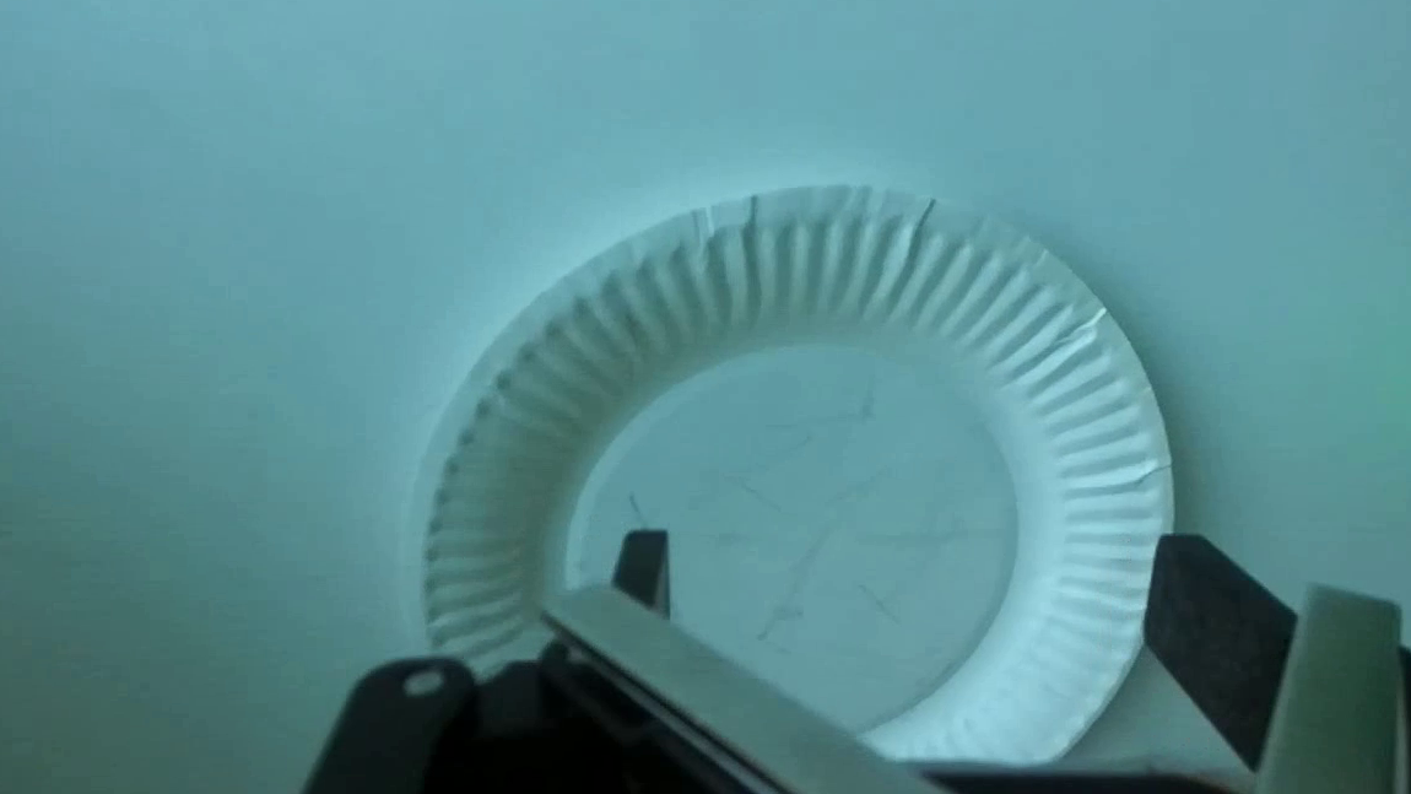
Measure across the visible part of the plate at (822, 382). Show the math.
Physical span ~ 20.7 cm
Edge pixels: (463, 386), (1168, 529)
Apparent span = sqrt((1168 - 463)**2 + (529 - 386)**2) = 719 px
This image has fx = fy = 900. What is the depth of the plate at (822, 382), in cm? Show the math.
Distance from the camera = focal length * physical span / apparent span = 900 * 20.7 / 719 = 25.9 cm
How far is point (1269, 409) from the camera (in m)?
0.280
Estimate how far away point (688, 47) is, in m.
0.220
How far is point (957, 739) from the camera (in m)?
0.304
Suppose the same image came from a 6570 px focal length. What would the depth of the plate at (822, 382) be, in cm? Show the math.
Distance from the camera = focal length * physical span / apparent span = 6570 * 20.7 / 719 = 189.2 cm
